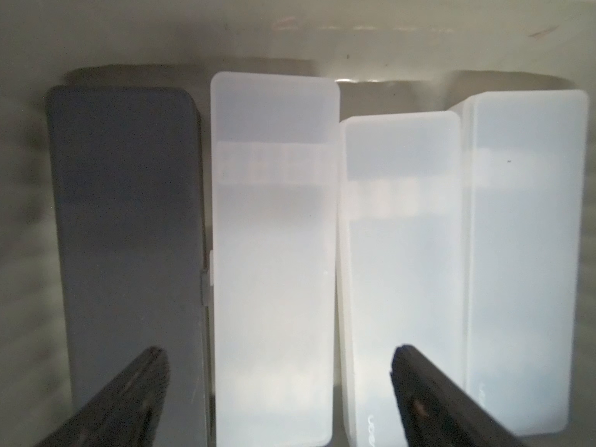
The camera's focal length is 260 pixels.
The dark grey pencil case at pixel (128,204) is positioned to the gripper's left.
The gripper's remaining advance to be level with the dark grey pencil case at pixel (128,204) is 0.056m.
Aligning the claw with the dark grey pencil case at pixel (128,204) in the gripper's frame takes 0.074m to the left and 0.032m up.
